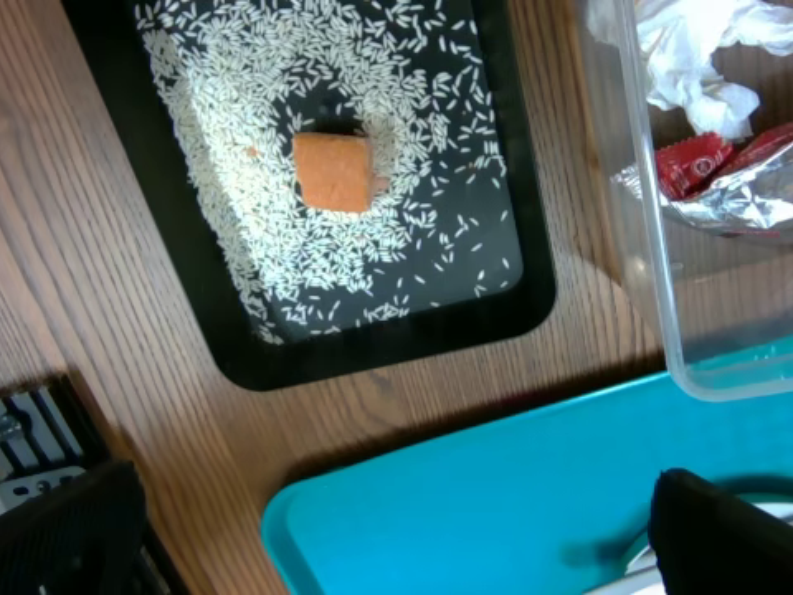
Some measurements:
Question: How far do the arm's fingertips sit from the black tray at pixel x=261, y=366, in millimetres? No need to be exact. Digits only.
Answer: 234

